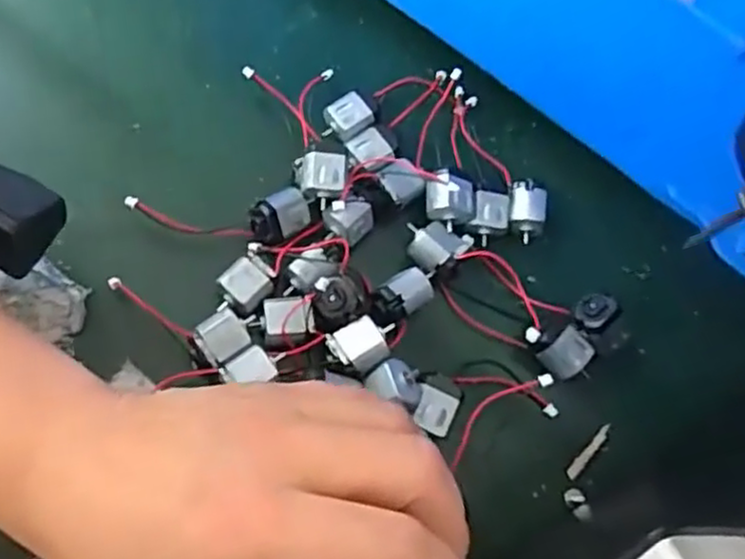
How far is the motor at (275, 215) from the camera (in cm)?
30.1
